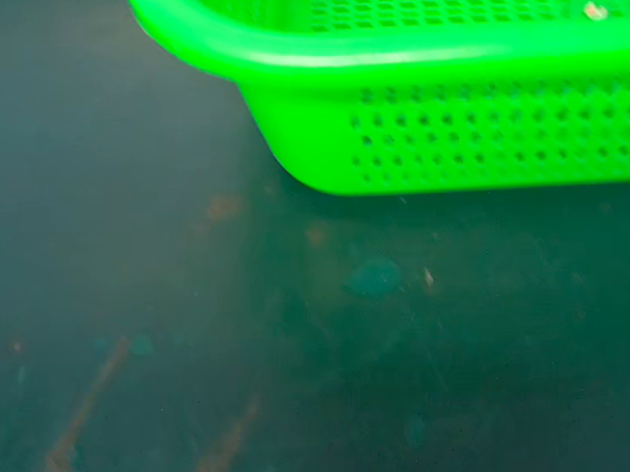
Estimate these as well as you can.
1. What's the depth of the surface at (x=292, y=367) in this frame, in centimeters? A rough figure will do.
About 19 cm
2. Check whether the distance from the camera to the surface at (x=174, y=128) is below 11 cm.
No
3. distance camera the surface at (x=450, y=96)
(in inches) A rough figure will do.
About 7 in
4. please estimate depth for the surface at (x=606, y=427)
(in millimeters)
About 174 mm
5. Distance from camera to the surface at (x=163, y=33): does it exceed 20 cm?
No
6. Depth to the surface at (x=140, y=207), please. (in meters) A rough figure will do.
About 0.24 m
